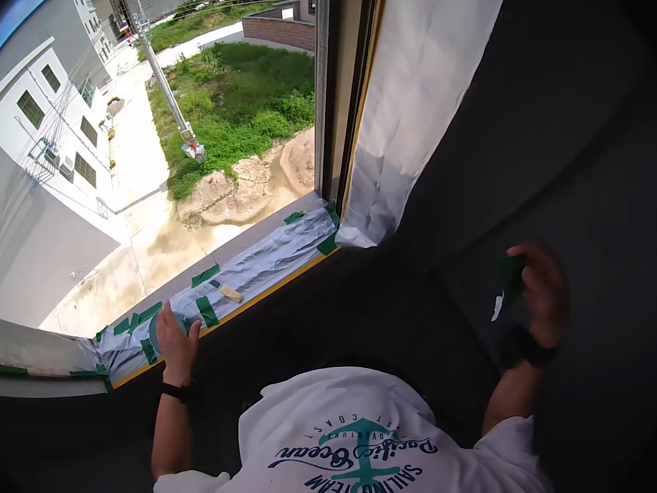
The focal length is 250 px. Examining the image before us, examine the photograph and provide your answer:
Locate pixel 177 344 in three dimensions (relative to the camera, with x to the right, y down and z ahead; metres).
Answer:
(-0.292, 0.193, 0.401)

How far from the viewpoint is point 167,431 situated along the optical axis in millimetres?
287

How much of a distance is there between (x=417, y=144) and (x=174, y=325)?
52.3 cm

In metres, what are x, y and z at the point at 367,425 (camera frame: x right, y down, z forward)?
(0.055, 0.240, 0.275)

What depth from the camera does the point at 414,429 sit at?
0.28m

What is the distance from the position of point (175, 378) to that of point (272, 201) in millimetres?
7717

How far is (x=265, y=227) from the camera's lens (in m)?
0.75

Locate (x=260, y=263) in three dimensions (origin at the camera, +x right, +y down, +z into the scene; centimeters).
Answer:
(-18.7, 4.8, 67.7)

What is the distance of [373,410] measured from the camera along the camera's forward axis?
12.33 inches

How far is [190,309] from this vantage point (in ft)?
1.99

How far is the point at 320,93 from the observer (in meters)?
0.43

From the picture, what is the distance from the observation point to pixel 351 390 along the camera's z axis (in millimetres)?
369

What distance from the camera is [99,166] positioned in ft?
23.96

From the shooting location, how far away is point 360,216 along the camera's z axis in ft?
1.93
